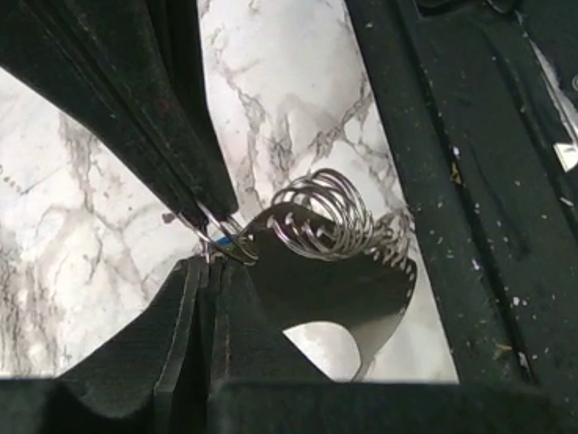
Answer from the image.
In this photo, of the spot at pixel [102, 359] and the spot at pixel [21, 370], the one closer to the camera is the spot at pixel [102, 359].
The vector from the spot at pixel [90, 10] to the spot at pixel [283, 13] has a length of 13 inches.
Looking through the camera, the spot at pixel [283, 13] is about 17 inches away.
